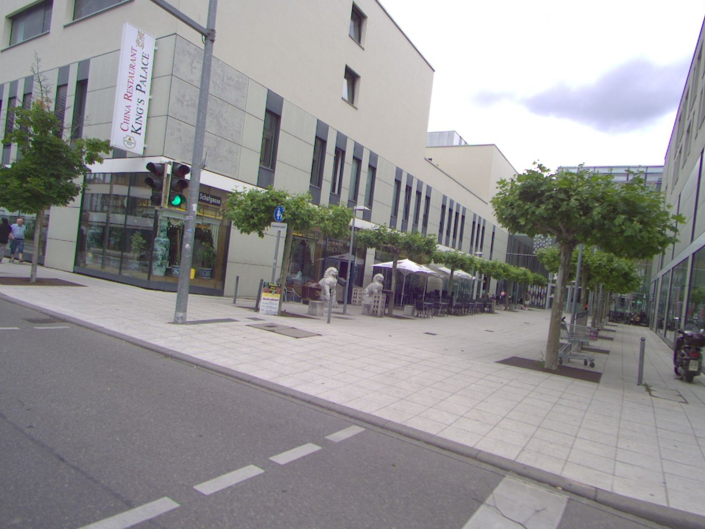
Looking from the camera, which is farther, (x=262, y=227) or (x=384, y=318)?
(x=384, y=318)

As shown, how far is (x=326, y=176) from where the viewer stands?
2094cm

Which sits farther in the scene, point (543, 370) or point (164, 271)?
point (164, 271)

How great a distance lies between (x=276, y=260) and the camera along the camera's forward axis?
61.0ft

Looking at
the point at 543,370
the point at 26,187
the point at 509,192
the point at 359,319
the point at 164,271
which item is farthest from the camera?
the point at 359,319

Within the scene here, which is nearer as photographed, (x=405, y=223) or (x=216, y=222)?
(x=216, y=222)

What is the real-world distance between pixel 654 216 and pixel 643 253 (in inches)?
76.1

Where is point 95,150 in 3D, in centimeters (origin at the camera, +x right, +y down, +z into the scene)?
(-798, -340, 1420)

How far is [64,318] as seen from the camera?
8.41 meters

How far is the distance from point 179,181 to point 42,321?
340 centimetres

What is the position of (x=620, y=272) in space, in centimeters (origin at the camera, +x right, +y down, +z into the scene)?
(899, 25, 1402)

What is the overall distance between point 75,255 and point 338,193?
11.4 meters

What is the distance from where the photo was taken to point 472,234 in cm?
4057

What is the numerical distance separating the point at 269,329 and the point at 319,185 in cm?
1250

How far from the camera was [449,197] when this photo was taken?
113 ft

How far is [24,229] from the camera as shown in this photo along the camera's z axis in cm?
1847

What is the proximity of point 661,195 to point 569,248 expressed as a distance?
2.13 m

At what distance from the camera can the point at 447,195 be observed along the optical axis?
33.8m

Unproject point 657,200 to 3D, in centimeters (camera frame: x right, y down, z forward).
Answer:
(544, -111, 746)

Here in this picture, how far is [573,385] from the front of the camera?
7.06m

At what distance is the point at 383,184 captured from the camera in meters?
25.4

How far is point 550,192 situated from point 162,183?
7.39 m

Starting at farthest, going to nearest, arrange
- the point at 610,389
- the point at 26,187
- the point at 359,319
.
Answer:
the point at 359,319 → the point at 26,187 → the point at 610,389
